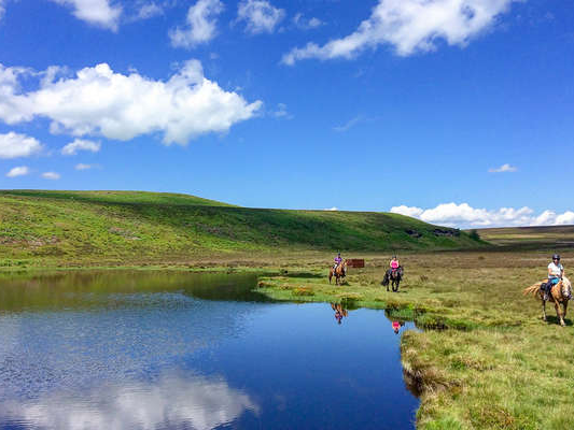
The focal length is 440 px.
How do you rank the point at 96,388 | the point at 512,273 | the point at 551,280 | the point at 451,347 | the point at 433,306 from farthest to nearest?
the point at 512,273 > the point at 433,306 > the point at 551,280 > the point at 451,347 > the point at 96,388

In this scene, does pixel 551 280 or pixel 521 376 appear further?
pixel 551 280

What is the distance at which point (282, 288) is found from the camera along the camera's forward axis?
1734 inches

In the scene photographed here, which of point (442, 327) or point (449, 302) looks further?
point (449, 302)

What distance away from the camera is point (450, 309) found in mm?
29503

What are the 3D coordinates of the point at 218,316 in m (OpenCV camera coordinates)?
(-4.74, 7.01, 30.03)

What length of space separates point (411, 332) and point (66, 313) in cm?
2369

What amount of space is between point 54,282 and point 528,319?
163ft

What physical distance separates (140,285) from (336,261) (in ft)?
72.8

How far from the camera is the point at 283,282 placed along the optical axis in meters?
50.0

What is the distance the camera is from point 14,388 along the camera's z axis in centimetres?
1569

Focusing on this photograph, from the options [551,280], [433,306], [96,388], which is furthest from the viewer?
[433,306]

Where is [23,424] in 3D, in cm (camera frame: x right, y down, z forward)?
(-760, 604, 1266)

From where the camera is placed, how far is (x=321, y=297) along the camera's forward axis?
38645 millimetres

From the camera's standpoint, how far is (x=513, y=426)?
11331 millimetres

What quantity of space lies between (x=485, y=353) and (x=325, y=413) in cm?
805

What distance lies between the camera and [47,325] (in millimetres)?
26981

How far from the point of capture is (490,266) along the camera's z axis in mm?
65209

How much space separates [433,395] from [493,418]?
2.42 m

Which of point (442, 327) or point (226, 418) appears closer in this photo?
point (226, 418)

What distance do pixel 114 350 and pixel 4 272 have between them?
5396 centimetres

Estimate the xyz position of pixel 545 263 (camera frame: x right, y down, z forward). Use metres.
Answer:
(38.55, 7.34, 64.48)

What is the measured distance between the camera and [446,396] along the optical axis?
543 inches
